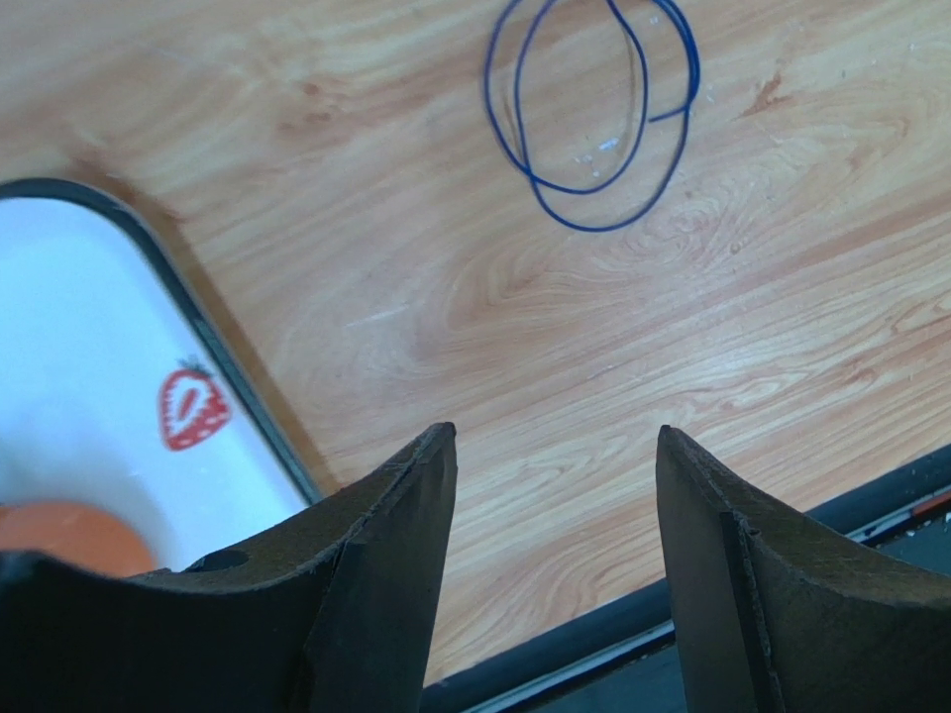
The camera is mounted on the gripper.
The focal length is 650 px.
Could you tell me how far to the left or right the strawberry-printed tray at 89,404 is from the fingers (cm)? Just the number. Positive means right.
-20.3
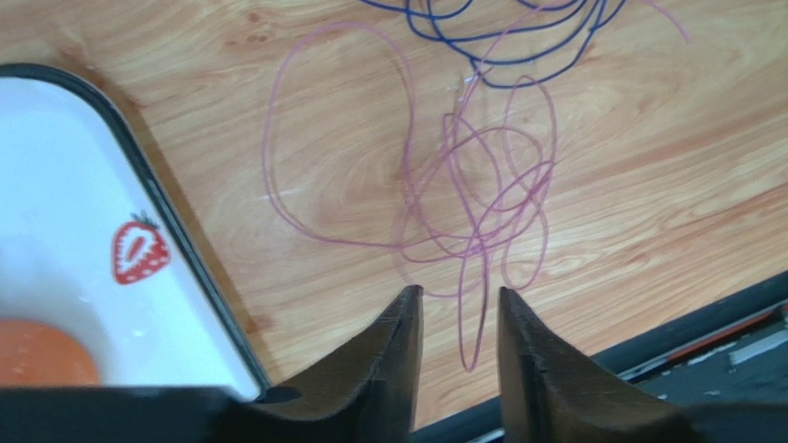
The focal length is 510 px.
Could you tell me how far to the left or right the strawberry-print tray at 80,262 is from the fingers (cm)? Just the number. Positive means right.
-21.4
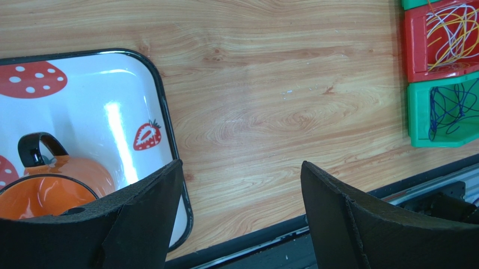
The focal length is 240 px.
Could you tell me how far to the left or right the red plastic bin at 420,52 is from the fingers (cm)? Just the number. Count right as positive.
30.0
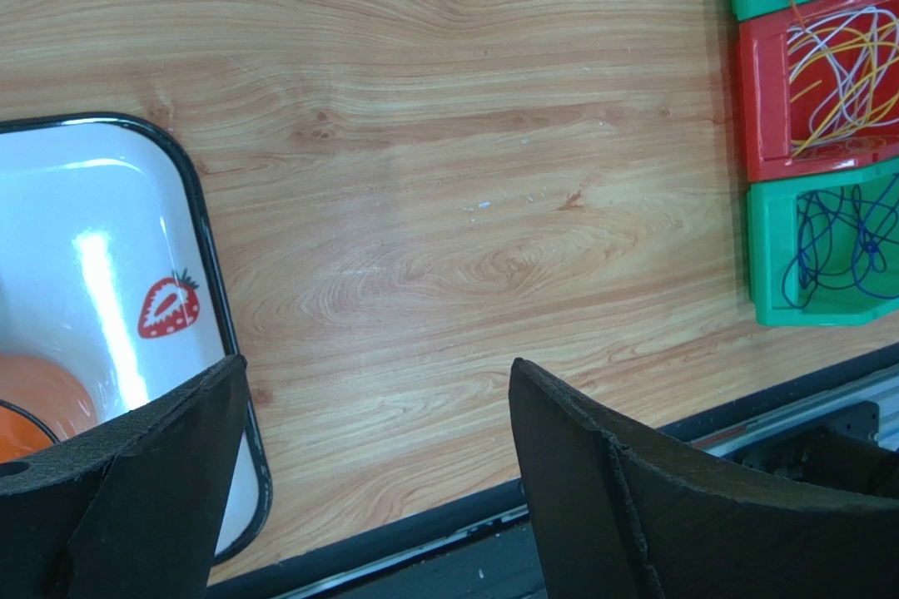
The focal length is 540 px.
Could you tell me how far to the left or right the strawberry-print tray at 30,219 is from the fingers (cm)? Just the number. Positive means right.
-18.4
